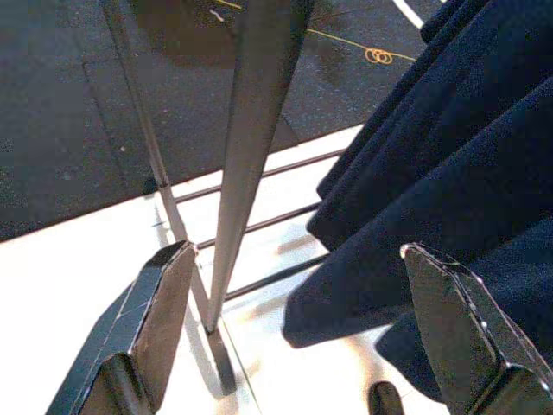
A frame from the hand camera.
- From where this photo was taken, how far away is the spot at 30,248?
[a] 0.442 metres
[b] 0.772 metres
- b
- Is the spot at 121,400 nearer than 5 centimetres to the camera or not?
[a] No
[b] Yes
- a
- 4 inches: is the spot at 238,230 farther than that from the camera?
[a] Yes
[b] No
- a
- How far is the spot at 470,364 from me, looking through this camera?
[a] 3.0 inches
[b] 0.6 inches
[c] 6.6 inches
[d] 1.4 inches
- a
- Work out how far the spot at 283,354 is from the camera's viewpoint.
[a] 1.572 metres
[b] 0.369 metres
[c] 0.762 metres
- c
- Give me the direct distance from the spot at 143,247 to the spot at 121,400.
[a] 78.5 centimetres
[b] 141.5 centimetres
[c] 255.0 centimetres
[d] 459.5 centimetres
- a
